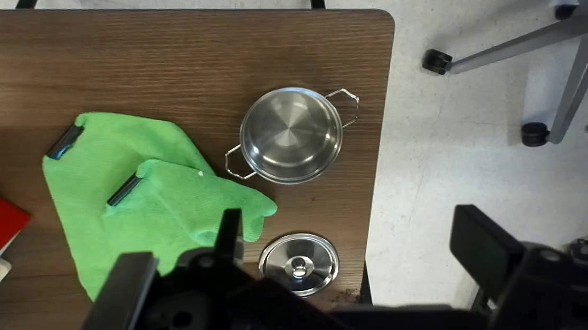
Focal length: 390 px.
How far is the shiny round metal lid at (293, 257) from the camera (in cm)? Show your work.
Actual size ≈ 9.5 cm
Edges: (269, 244), (333, 279)
Apparent size = √((333 − 269)² + (279 − 244)²) = 73 px
Distance = focal length × actual size / apparent size = 390 × 9.5 / 73 = 50.8 cm
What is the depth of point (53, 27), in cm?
36.0
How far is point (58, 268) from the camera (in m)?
0.473
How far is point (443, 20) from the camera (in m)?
1.033
